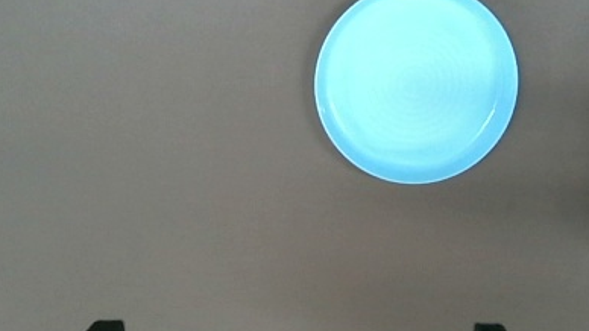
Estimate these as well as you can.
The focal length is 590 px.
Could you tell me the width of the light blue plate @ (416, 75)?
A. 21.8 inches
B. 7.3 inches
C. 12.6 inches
B. 7.3 inches

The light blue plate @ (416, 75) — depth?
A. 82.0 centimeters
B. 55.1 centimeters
B. 55.1 centimeters

